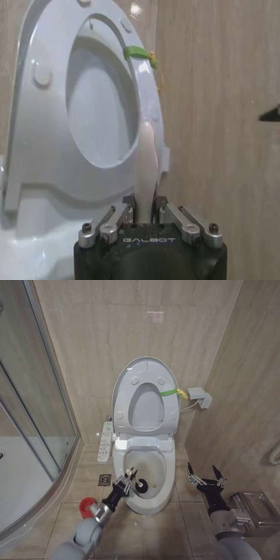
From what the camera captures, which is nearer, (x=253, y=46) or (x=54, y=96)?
(x=54, y=96)

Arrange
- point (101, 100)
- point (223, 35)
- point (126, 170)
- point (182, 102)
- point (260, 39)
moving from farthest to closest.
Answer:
1. point (182, 102)
2. point (223, 35)
3. point (260, 39)
4. point (101, 100)
5. point (126, 170)

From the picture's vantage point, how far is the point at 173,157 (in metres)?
0.937

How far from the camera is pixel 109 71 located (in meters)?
0.593

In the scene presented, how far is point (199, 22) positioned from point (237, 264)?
2.650 ft

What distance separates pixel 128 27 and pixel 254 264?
68.7 cm

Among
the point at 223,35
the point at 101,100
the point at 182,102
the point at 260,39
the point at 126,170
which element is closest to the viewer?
the point at 126,170

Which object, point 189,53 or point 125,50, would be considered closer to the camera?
point 125,50

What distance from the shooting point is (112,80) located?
59.6 centimetres

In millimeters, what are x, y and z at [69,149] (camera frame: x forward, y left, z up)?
(404, 152, -14)

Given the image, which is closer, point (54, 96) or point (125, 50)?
point (54, 96)

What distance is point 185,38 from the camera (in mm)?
989

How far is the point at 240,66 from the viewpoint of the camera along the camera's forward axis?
2.426ft

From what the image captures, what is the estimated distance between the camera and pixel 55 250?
385 millimetres

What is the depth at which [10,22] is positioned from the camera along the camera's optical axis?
0.666 meters

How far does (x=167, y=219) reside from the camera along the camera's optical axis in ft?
0.525

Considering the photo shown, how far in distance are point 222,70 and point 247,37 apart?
120 millimetres

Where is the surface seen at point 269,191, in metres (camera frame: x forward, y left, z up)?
(0.609, -0.417, -0.123)

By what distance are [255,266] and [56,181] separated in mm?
635

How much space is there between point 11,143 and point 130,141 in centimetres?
31.5

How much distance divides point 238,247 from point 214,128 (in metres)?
0.344

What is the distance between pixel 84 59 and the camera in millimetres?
550

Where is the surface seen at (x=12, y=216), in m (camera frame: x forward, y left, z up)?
(0.370, 0.254, -0.114)
